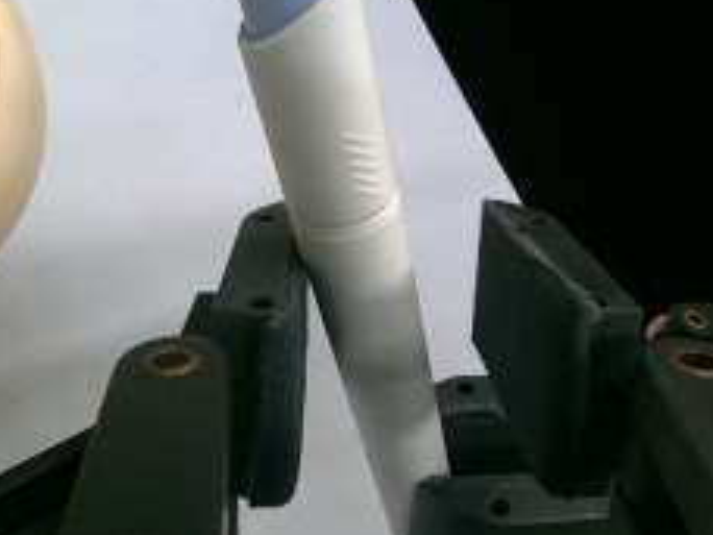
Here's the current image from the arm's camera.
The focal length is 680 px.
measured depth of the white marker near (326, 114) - 3.2 inches
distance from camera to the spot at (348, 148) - 3.3 inches
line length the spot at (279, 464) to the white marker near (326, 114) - 1.6 inches
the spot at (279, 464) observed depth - 3.2 inches
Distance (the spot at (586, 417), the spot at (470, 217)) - 13.3 inches
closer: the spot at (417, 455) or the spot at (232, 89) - the spot at (417, 455)
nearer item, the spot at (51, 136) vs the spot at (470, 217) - the spot at (51, 136)
